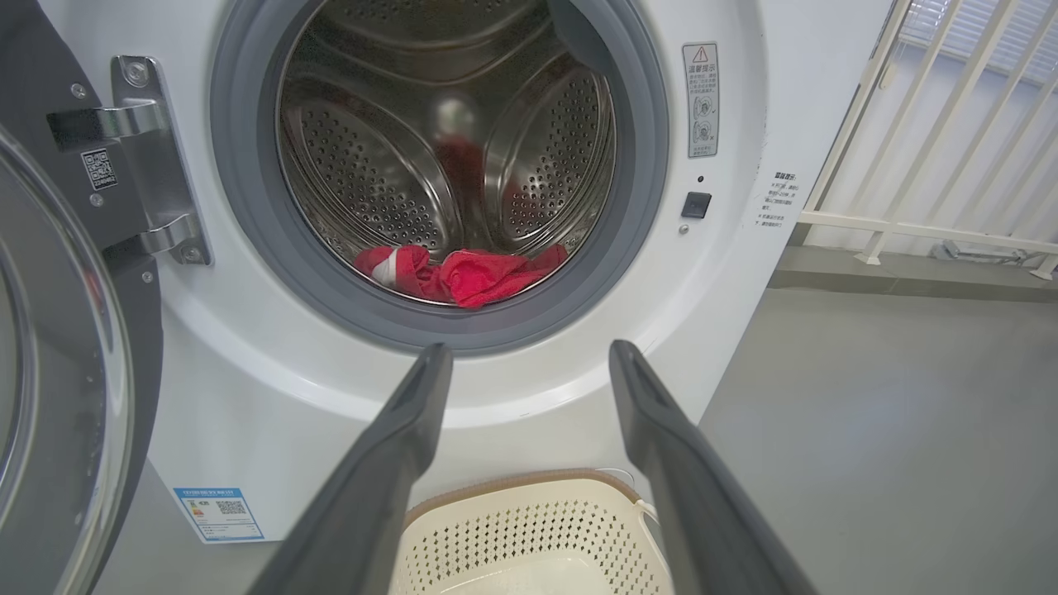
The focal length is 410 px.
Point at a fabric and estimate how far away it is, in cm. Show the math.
Location: (479, 278)
Edge pixels: (371, 277), (545, 276)
Span in the image = √((545 − 371)² + (277 − 276)²) = 174 px
Real span ≈ 17.5 cm
Depth = focal length × real span / span in the image = 410 × 17.5 / 174 = 41.2 cm
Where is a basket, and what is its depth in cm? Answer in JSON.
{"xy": [541, 531], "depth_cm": 53.2}
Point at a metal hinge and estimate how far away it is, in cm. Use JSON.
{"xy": [134, 122], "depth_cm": 23.2}
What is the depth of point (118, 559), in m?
0.414
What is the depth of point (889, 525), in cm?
65.6
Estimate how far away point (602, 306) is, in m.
0.401
